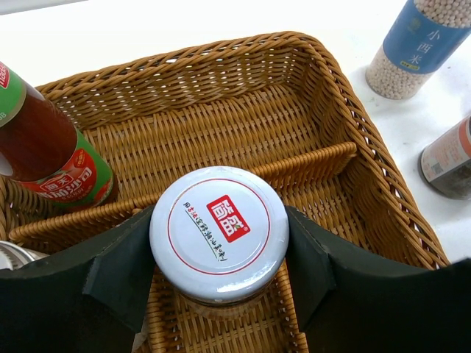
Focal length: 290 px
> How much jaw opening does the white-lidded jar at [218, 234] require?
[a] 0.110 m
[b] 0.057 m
[b] 0.057 m
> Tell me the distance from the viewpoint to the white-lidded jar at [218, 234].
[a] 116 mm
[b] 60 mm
[a] 116 mm
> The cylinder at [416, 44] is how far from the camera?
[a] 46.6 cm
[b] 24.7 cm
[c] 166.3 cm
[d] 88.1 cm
[b] 24.7 cm
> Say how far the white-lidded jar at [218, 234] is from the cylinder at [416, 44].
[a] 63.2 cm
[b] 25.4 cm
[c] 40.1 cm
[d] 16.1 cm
[b] 25.4 cm
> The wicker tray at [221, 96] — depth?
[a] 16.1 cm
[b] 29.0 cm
[b] 29.0 cm
